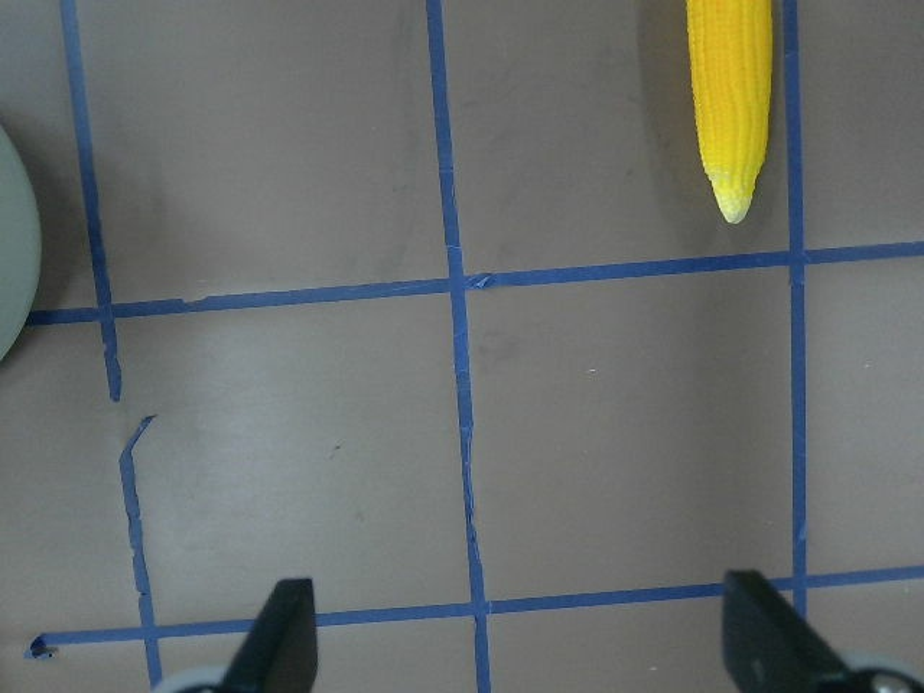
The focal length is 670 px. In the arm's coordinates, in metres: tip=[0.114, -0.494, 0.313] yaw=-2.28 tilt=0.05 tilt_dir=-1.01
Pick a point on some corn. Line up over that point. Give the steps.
Corn: pixel (729, 32)
Spot straight below the gripper: (479, 405)
Gap right in the image ≈ 0.155 m
Gap up in the image ≈ 0.231 m
Image right, in the arm's axes = (cos(yaw), sin(yaw)) = (cos(-2.28), sin(-2.28)) = (-0.651, -0.759)
Image up, in the arm's axes = (-sin(yaw), cos(yaw)) = (0.759, -0.651)
Move = gap right × image right + gap up × image up = 0.155 × (-0.651, -0.759) + 0.231 × (0.759, -0.651) = (0.074, -0.268) m
Target = tip + move = (0.114, -0.494) + (0.074, -0.268) = (0.188, -0.762) m
Length of the move = √(0.074² + (-0.268)²) = 0.278 m
Lined up to begin with (within 0.02 m)? 0.278 ≥ 0.02, so no
